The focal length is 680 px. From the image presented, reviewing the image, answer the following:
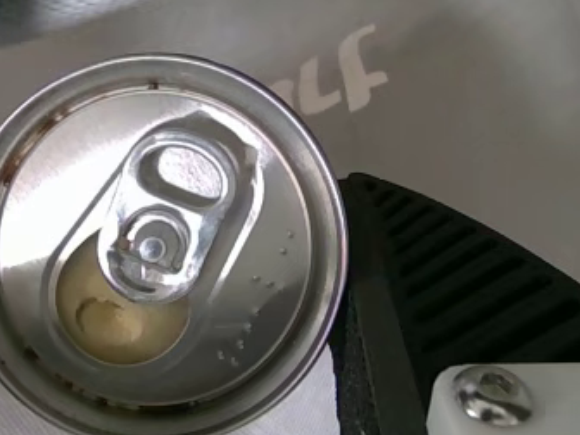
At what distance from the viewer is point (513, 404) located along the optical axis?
6.7cm

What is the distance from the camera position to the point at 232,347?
3.73 inches

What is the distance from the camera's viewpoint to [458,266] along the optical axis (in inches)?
3.73

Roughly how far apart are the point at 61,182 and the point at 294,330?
0.125ft

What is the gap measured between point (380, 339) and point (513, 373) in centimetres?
1.7

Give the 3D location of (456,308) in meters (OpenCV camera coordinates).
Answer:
(0.020, 0.011, 0.086)

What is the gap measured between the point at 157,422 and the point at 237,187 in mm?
33

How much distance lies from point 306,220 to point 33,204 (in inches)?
1.49

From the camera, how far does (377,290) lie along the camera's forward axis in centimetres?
9.0

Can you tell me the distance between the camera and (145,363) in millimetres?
93

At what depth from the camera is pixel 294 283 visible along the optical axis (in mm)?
95

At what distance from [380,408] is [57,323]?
0.045 meters

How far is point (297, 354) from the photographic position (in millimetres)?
95

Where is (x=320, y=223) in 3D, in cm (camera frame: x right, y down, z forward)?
(0.4, 0.1, 9.6)

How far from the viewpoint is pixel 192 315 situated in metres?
0.094

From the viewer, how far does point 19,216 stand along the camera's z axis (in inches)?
3.57

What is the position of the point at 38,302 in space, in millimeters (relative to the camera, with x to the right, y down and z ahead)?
(-34, 12, 91)
